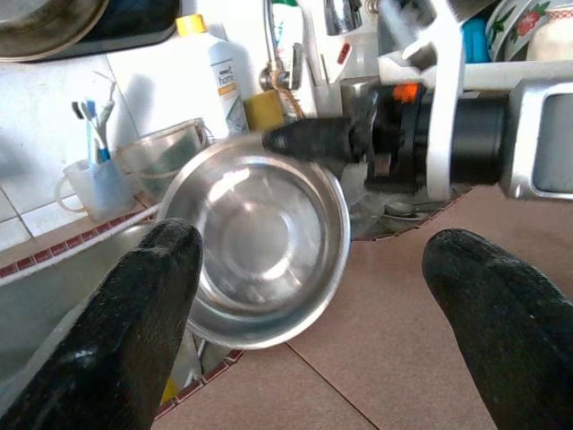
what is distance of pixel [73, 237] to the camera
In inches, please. Somewhere near 19.3 in.
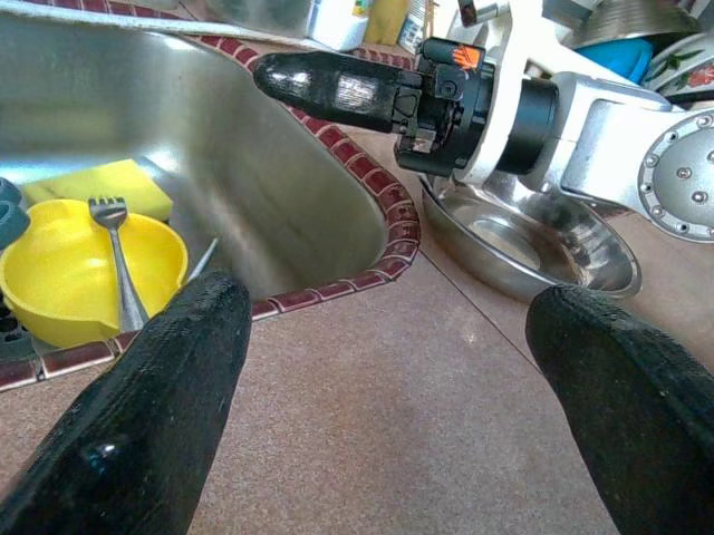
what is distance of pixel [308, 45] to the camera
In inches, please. Somewhere near 17.8 in.
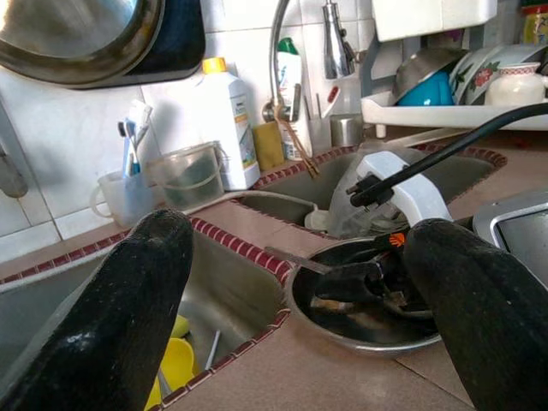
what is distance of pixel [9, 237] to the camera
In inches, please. Somewhere near 19.7 in.
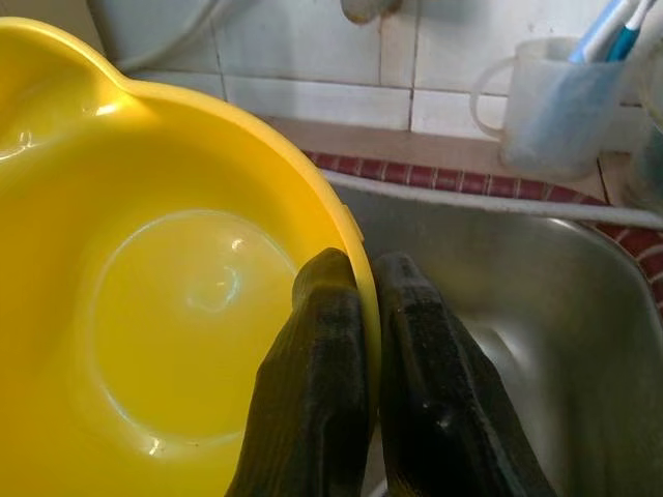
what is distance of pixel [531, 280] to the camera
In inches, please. Somewhere near 11.6 in.
